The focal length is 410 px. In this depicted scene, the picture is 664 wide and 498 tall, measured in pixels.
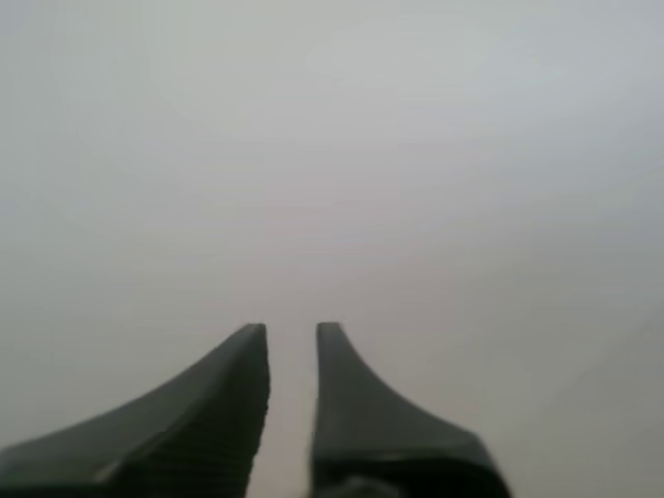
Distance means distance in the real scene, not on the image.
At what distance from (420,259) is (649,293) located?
0.810ft

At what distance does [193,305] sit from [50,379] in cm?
17.7

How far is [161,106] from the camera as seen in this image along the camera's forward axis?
1.260ft

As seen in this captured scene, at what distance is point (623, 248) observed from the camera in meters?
0.412

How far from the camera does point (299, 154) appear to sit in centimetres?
39.3

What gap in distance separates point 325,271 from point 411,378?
0.149 metres

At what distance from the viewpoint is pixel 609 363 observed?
43.1 cm

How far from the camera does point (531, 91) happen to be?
0.385 metres

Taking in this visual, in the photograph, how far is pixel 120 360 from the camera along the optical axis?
1.388ft

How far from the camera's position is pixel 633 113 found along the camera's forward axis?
0.390m

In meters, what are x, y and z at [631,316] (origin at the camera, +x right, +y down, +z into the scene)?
(0.310, 0.074, 0.423)

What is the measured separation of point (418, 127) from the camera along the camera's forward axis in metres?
0.390

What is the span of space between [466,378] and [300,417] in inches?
7.25

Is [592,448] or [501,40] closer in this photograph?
[501,40]

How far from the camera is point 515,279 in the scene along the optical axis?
416mm

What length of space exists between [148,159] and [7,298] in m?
0.208

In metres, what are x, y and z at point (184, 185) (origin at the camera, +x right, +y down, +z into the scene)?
(-0.153, -0.062, 0.396)

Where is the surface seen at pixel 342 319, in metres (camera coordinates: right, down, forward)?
(0.004, 0.074, 0.420)

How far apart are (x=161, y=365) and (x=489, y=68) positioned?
445 mm
